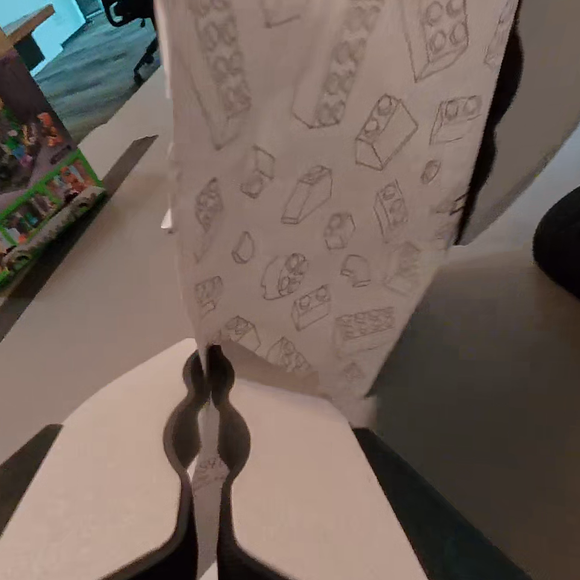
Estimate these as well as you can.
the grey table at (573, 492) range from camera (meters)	0.21
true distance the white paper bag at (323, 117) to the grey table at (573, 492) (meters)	0.19
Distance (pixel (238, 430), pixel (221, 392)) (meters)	0.02
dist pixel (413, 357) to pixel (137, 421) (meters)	0.22
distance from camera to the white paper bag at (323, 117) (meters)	0.12
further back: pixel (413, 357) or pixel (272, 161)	pixel (413, 357)
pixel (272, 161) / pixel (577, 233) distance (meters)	0.24
